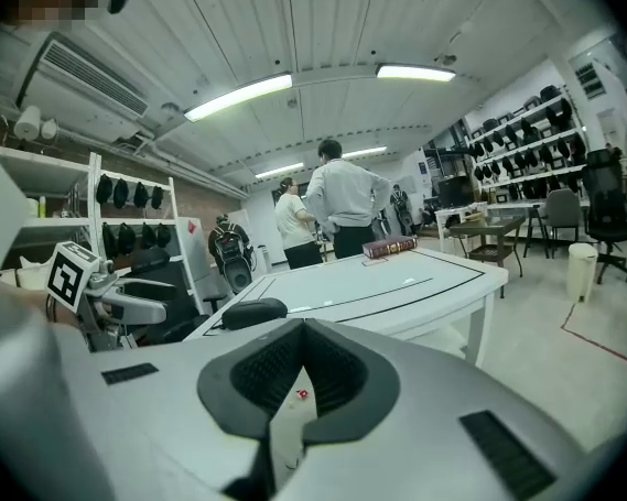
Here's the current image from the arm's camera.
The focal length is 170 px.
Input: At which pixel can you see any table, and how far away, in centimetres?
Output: (397, 282), 43.2 centimeters
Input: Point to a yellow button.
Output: This image doesn't seem to have a yellow button in it.
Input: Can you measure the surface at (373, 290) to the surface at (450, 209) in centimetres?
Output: Looks like 283.9 centimeters.
